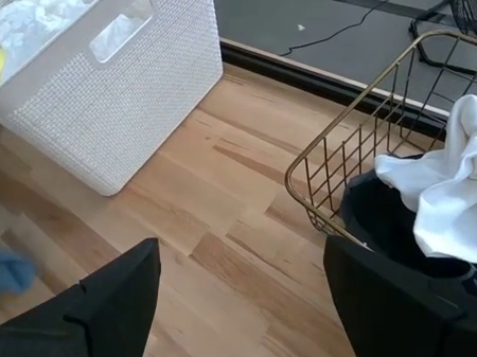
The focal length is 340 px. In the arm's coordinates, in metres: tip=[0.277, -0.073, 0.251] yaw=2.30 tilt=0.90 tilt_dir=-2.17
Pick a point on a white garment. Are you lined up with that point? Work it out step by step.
White garment: pixel (474, 186)
Where the gripper would land, going straight down: (305, 337)
Error right in the image ≈ 0.142 m
Error up in the image ≈ 0.089 m
Image right, in the arm's axes = (cos(yaw), sin(yaw)) = (cos(2.30), sin(2.30)) = (-0.666, 0.746)
Image up, in the arm's axes = (-sin(yaw), cos(yaw)) = (-0.746, -0.666)
Move = error right * image right + error up * image up = 0.142 * (-0.666, 0.746) + 0.089 * (-0.746, -0.666) = (-0.161, 0.047) m
Target = tip + move = (0.277, -0.073) + (-0.161, 0.047) = (0.116, -0.026) m
Distance to move = sqrt((-0.161)^2 + 0.047^2) = 0.168 m
Lined up (within 0.02 m)? 0.168 >= 0.02, so no
